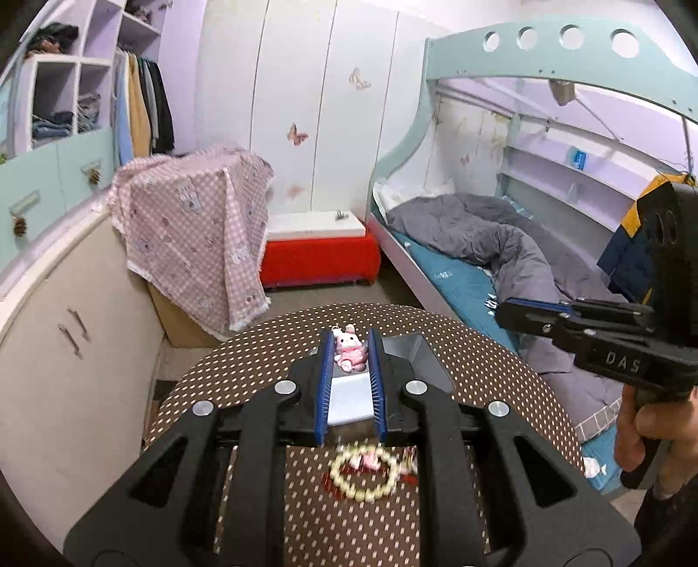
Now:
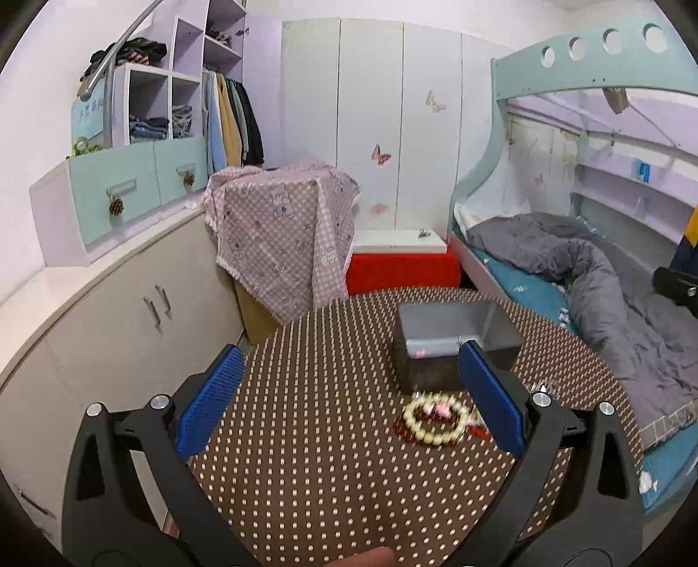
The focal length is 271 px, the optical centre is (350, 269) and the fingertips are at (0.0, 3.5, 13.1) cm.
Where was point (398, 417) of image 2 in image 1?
[325, 474]
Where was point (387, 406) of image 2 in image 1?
[313, 462]
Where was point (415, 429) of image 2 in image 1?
[345, 488]
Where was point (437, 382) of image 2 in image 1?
[363, 430]
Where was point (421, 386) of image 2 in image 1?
[345, 436]
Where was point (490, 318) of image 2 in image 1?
[416, 351]
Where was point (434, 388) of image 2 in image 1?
[359, 437]
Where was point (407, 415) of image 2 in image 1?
[334, 474]
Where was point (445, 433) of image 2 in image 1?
[376, 488]
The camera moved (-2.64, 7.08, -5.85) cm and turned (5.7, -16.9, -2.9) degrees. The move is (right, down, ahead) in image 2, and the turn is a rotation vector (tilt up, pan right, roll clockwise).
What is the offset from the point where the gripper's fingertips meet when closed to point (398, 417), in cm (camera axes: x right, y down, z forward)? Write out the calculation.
Same point in image 1: (325, 474)
Lens distortion: too large to triangulate
Estimated depth ≈ 25.4 cm
Right of the camera ≈ 5.1 cm
Down from the camera ≈ 15.8 cm
From the fingertips = (right, down, depth) − fingertips = (5.1, 15.8, 25.4) − (0.0, 3.5, 13.1) = (5.1, 12.3, 12.3) cm
Is that point where the fingertips would close? no
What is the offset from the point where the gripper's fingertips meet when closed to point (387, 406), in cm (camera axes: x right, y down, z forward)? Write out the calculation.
Same point in image 1: (313, 462)
Lens distortion: too large to triangulate
Estimated depth ≈ 26.9 cm
Right of the camera ≈ 4.1 cm
Down from the camera ≈ 15.1 cm
From the fingertips = (right, down, depth) − fingertips = (4.1, 15.1, 26.9) − (0.0, 3.5, 13.1) = (4.1, 11.6, 13.8) cm
Is that point where the fingertips would close? no
